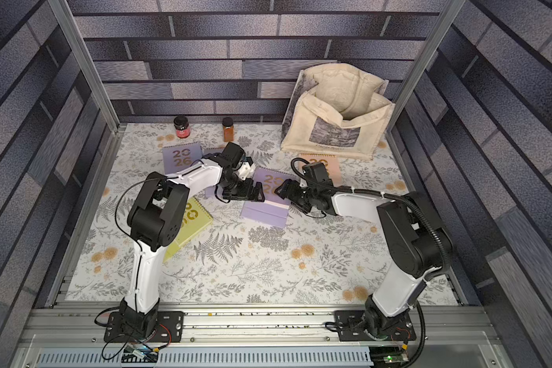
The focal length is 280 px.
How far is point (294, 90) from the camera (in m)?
1.06
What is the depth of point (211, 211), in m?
0.97
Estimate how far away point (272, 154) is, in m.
1.13
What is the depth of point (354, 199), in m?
0.64
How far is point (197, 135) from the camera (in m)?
1.20
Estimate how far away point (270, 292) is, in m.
0.81
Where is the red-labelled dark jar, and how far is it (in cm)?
(182, 127), 113.0 cm
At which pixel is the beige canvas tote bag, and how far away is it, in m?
(343, 110), 1.122 m
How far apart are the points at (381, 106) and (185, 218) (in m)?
0.74
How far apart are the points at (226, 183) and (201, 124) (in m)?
0.47
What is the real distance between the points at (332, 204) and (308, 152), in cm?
42.9
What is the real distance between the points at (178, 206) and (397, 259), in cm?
41.9
